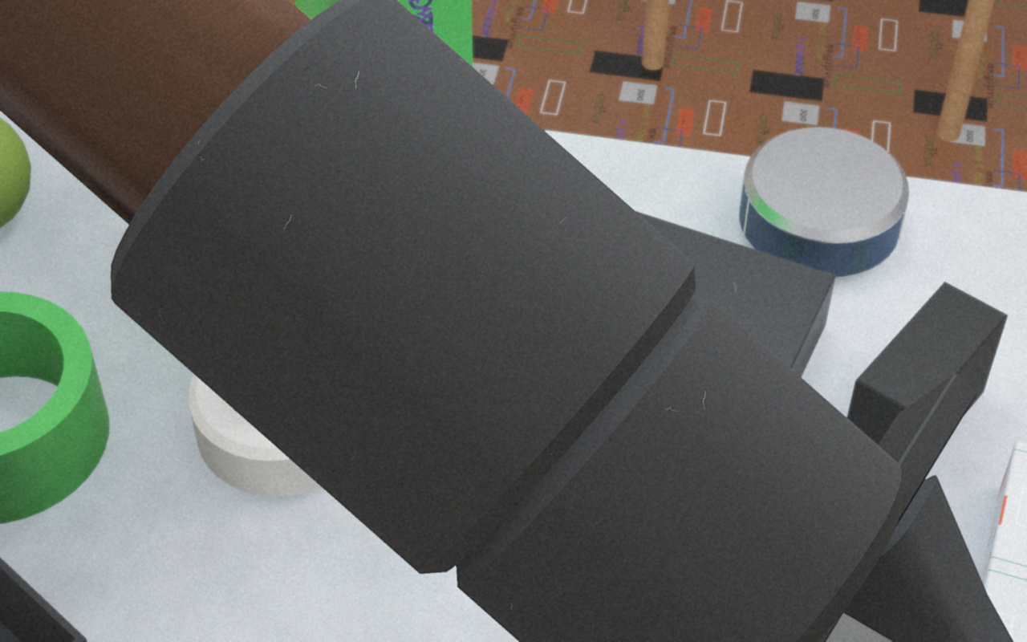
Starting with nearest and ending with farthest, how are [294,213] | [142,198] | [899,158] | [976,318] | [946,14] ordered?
[294,213] → [142,198] → [976,318] → [899,158] → [946,14]

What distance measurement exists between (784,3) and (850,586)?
2.116 meters

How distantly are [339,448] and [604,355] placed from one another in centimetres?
4.6

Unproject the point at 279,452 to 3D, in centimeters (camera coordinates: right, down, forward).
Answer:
(-10.5, 5.9, 78.5)

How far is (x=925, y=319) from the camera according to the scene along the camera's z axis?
0.806 m

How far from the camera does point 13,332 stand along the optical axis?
0.833 meters

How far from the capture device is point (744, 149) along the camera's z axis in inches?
83.90

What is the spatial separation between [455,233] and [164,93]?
0.054 m

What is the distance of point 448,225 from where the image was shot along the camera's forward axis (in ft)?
0.903

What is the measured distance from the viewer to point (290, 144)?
0.273m

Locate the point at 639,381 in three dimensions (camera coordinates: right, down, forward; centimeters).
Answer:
(2.0, 1.0, 28.0)

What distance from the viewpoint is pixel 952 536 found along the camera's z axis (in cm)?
31.6

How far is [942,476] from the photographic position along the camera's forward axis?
0.818 m

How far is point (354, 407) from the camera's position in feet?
0.914

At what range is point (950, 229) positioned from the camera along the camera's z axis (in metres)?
0.927

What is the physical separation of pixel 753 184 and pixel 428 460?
2.110 ft

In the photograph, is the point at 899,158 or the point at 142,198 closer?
the point at 142,198

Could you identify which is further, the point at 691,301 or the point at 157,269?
the point at 691,301

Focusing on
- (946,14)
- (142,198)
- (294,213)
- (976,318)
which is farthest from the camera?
(946,14)

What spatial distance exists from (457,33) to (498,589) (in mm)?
424

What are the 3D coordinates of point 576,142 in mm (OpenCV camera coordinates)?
(35, -99, 971)

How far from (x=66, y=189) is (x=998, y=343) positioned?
49.1cm
